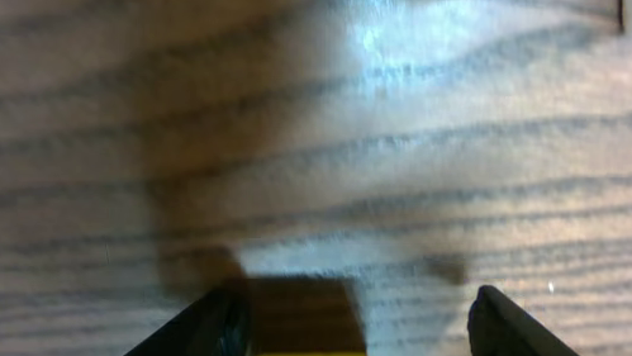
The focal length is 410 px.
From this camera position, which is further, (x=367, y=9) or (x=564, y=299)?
(x=564, y=299)

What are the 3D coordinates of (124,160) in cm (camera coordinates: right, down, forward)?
(-3.9, -0.4, 8.6)

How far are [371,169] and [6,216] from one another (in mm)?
76

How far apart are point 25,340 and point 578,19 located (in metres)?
0.142

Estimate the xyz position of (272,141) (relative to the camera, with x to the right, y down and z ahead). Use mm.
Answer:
(-9, -8, 87)

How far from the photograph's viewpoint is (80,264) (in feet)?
0.306

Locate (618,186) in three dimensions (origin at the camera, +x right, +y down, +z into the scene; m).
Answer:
(0.076, 0.002, 0.097)

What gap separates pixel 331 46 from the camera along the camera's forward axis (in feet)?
0.266

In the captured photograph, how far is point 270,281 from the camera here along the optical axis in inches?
3.89

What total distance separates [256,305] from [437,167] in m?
0.054

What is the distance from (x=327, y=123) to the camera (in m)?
0.086

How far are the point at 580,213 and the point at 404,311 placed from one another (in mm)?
51

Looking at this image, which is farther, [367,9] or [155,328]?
[155,328]

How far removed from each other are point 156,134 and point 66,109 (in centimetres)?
1.7

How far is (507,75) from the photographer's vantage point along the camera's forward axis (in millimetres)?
86

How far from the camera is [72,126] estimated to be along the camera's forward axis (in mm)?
83

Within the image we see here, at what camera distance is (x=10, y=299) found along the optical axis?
0.095 m

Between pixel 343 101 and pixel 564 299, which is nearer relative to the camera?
pixel 343 101

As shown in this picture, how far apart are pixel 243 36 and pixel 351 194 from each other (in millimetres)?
40

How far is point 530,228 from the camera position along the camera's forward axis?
9.9cm

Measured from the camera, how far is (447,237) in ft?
0.323
